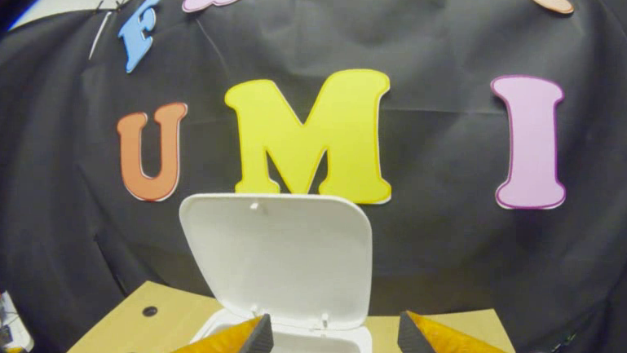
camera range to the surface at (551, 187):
347 mm
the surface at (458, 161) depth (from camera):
433 mm
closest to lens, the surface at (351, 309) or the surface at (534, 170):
The surface at (351, 309)
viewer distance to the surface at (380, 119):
472 mm
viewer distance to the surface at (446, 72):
420 mm
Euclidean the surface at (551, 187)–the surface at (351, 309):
459 mm
